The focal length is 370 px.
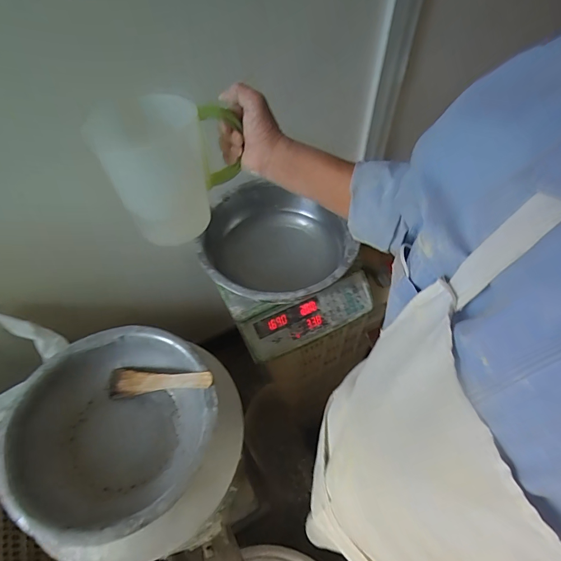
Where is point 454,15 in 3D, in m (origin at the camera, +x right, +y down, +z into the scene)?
(0.310, -0.472, 0.650)

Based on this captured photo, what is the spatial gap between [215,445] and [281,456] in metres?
0.697

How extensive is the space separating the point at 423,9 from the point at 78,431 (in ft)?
3.435

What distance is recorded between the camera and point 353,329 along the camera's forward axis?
1015 mm

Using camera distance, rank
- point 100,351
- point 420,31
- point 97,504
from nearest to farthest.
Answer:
1. point 97,504
2. point 100,351
3. point 420,31

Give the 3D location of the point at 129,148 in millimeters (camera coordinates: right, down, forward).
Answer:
(-177, -155, 427)

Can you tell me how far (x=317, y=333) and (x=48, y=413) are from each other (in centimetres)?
52.2

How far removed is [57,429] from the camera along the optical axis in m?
0.578

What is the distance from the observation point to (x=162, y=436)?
23.79 inches

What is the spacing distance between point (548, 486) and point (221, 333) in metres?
1.202

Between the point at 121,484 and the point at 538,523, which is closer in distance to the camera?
the point at 538,523

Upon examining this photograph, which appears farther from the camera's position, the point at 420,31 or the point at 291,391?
the point at 291,391

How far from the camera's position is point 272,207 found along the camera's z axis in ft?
2.903

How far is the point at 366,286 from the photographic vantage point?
0.862 m

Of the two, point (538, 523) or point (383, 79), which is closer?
point (538, 523)

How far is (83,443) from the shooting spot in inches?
23.37

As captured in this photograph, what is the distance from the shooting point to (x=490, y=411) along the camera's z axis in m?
0.190

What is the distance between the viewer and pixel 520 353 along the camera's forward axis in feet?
0.577

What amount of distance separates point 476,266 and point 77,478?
62.8cm

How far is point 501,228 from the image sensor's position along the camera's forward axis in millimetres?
220

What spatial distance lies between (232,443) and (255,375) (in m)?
0.740

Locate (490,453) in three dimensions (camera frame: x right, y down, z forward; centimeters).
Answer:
(11.0, 9.0, 19.1)

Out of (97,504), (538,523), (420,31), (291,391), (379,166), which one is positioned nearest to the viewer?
(538,523)
